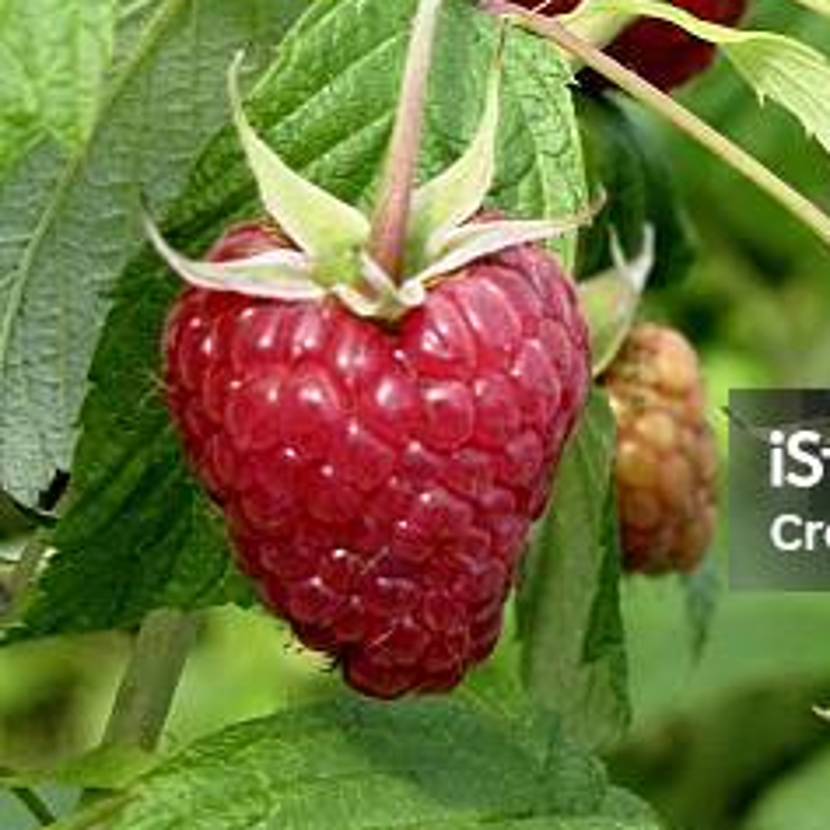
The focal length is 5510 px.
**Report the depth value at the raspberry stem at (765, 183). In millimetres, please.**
Approximately 241 millimetres.

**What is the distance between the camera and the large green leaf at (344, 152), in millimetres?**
Approximately 235 millimetres.

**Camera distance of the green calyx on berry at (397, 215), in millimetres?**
Approximately 230 millimetres.

